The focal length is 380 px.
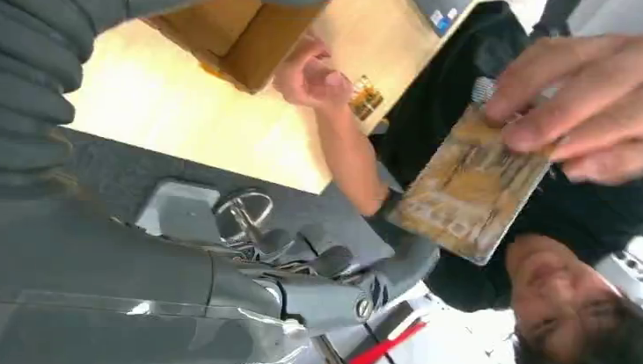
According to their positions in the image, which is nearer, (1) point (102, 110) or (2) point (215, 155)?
(1) point (102, 110)

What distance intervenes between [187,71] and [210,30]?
103 millimetres

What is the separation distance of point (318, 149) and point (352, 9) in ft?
0.763

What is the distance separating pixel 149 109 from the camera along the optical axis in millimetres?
418

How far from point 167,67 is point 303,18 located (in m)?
0.180

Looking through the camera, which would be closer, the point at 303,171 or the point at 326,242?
the point at 303,171

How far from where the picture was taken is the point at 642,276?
55.10 inches

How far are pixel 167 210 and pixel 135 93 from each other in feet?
3.702

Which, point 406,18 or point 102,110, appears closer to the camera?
point 102,110

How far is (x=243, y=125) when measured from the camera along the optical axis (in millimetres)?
513

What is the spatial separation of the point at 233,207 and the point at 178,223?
0.355m

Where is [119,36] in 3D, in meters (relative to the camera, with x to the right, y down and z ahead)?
(-0.188, -0.136, 0.351)

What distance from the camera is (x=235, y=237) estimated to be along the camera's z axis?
1929mm

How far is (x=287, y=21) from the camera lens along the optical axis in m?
0.307

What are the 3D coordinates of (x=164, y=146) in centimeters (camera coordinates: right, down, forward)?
(-19.0, -4.3, 46.2)

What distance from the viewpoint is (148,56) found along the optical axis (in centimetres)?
38.0

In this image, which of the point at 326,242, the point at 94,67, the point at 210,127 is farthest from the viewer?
the point at 326,242

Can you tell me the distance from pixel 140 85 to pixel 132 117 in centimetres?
3.9

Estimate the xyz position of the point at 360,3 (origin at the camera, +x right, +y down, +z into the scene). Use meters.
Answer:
(0.050, -0.232, 0.490)

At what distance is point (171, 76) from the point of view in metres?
0.408

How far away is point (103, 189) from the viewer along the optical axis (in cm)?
130.4

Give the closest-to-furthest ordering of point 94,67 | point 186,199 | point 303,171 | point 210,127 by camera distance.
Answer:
1. point 94,67
2. point 210,127
3. point 303,171
4. point 186,199

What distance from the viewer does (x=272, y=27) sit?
31.6 cm
